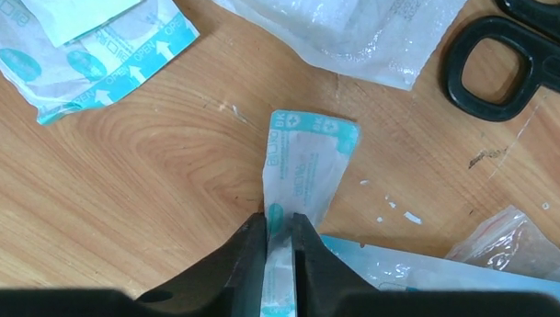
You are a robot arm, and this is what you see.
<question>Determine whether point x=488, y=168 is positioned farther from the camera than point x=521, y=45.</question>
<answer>Yes</answer>
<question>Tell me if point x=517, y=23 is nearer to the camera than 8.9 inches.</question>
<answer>Yes</answer>
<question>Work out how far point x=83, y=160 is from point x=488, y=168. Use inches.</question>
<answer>Approximately 5.8 inches</answer>
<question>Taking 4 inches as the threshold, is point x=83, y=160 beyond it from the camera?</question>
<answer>Yes</answer>
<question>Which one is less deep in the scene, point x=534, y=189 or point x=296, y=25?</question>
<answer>Point x=296, y=25</answer>
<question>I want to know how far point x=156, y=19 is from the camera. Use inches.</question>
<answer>Approximately 4.6 inches</answer>
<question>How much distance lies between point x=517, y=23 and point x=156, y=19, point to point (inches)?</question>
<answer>Approximately 4.3 inches</answer>
